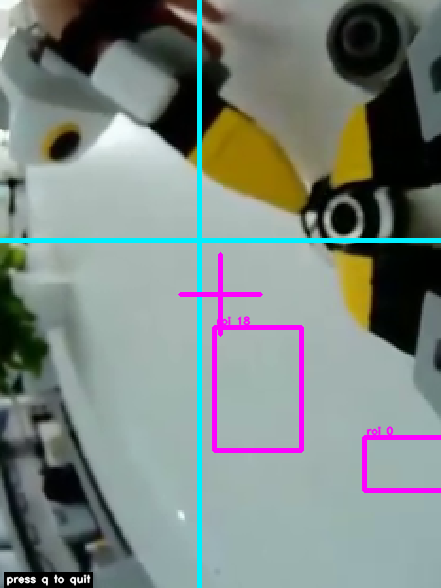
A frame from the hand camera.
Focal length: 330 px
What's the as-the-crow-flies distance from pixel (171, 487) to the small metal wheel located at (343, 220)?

about 383 millimeters

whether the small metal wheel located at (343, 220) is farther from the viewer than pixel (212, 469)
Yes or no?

no

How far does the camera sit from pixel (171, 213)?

about 268 millimeters

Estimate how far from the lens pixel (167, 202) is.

about 271 millimeters

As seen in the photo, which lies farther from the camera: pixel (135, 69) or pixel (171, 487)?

pixel (171, 487)

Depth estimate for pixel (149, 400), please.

about 374 millimeters

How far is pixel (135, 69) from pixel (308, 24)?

about 101 millimeters

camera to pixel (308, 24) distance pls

about 126 millimeters

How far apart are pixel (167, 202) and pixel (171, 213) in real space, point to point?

about 12 millimeters

